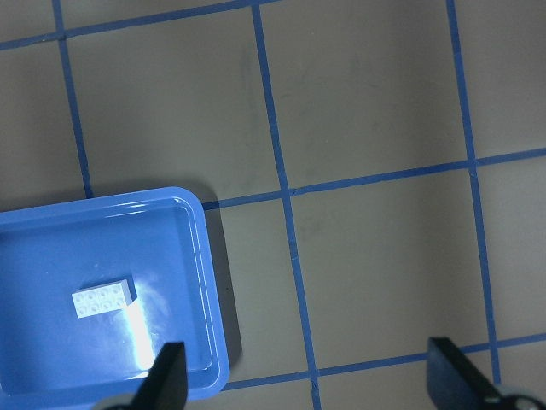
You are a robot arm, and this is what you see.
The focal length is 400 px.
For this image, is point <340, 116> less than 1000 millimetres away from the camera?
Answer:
yes
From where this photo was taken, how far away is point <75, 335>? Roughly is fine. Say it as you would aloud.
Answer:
five hundred thirteen millimetres
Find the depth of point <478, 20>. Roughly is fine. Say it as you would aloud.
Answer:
four hundred eighty-three millimetres
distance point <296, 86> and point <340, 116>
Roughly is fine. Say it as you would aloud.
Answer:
sixty-six millimetres
